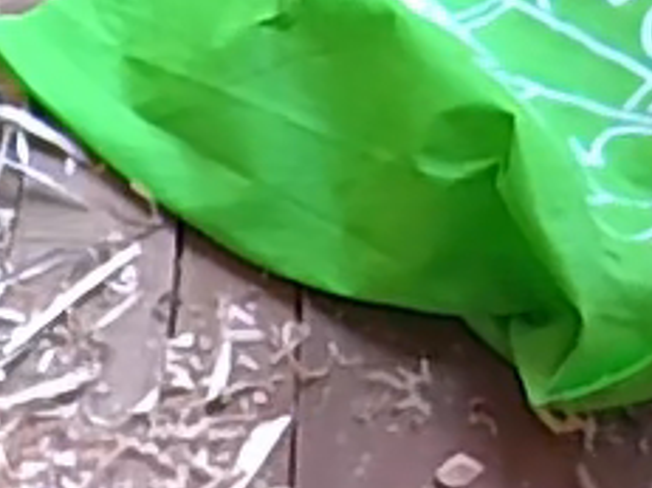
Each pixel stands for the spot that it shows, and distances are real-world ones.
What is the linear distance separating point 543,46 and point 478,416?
0.232 metres

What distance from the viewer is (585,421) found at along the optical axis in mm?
747

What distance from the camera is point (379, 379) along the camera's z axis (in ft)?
2.500

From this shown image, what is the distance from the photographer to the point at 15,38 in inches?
34.59

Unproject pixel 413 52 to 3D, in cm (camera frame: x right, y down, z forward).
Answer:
(4.2, -9.3, 76.5)

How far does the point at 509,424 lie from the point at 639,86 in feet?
0.672

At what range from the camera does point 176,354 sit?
774mm

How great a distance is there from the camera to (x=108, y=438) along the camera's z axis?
0.740 m

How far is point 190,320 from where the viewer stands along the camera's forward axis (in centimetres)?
78.5

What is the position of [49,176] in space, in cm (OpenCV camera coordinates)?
(-14.7, -3.6, 83.3)

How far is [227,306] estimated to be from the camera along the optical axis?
79.1cm

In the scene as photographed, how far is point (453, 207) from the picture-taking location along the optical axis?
2.433 feet

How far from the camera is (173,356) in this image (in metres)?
0.773

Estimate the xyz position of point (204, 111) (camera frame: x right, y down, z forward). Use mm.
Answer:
(-65, -71, 836)
